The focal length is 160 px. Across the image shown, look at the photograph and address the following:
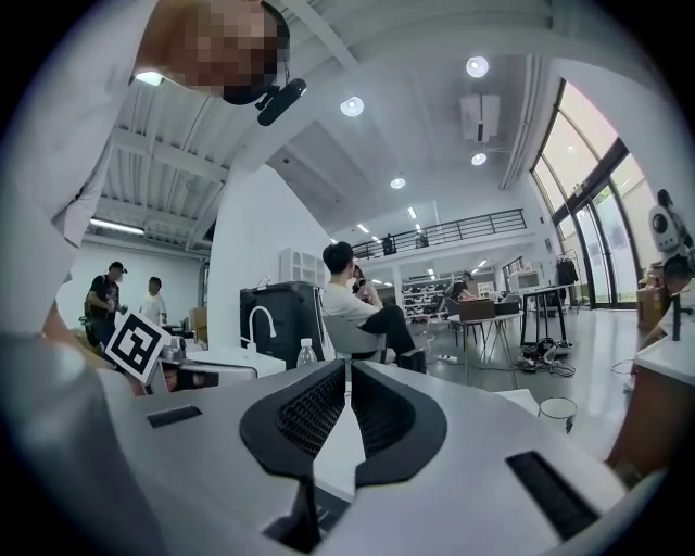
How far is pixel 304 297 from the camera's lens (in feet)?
4.53

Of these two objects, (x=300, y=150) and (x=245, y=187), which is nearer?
(x=245, y=187)

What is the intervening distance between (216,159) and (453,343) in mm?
4406

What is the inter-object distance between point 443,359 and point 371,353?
1.49 metres

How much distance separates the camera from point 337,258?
1.02 m

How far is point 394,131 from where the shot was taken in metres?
3.57

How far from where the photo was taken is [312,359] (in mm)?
455

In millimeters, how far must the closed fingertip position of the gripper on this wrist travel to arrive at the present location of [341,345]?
970

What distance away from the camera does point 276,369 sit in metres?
0.79

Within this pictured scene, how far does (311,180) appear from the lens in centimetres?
512.8

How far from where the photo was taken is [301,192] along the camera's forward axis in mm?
5569

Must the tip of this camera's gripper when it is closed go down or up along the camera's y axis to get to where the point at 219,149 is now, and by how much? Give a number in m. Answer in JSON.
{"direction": "up", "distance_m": 1.542}

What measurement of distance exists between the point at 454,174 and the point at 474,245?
256.2 centimetres

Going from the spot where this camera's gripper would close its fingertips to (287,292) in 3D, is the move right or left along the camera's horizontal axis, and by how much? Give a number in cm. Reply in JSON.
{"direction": "left", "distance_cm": 50.1}

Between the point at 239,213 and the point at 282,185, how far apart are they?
2084mm

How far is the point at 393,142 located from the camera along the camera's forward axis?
12.743 ft

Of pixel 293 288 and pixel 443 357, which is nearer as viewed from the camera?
pixel 293 288

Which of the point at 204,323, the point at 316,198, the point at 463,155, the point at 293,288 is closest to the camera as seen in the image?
the point at 293,288

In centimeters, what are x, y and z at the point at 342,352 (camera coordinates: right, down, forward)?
(-3.7, 47.0, 101.3)

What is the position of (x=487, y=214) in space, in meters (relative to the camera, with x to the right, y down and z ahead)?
(4.943, -2.344, 4.576)

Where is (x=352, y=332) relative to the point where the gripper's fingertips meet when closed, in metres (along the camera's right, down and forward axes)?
(0.031, 0.254, 0.820)

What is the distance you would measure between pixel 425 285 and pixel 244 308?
5.60m

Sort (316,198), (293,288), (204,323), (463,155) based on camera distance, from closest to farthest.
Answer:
(293,288) → (204,323) → (463,155) → (316,198)

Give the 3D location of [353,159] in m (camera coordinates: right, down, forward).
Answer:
(0.161, -3.796, 4.447)

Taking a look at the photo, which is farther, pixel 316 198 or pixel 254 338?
pixel 316 198

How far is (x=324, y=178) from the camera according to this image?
5.07m

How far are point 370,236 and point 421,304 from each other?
3606 mm
